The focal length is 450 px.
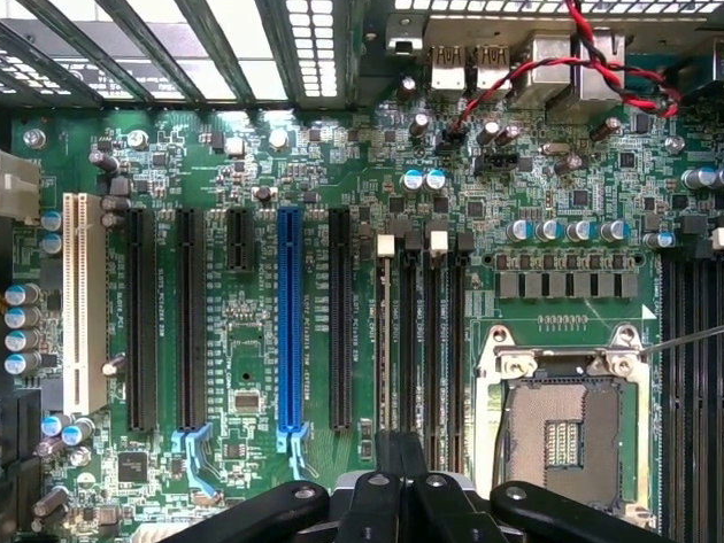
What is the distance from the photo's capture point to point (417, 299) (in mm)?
191

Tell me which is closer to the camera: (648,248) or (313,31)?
(313,31)

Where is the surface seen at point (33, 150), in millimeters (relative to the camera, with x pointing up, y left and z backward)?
(50, 136, -186)

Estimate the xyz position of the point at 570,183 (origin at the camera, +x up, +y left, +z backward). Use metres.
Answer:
(0.038, -0.090, -0.195)

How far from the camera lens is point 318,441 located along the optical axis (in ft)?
0.624

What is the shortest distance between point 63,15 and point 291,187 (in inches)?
3.63

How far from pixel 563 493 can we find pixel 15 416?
226 millimetres

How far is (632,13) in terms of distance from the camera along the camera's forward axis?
0.156 metres

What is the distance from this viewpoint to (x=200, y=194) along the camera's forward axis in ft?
0.621

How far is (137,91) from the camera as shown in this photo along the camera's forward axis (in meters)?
0.175

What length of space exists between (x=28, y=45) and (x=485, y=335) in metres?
0.192

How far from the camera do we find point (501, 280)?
18.8 cm

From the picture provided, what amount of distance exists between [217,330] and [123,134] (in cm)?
9.1

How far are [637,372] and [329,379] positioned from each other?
0.133m

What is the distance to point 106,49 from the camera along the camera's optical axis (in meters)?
0.143

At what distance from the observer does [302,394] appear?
19.0cm

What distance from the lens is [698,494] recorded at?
0.194m

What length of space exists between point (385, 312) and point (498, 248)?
0.056 meters

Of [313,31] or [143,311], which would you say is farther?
[143,311]

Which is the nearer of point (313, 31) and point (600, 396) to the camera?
point (313, 31)

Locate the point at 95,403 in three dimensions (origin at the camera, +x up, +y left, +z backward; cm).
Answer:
(-5.2, 10.5, -17.7)
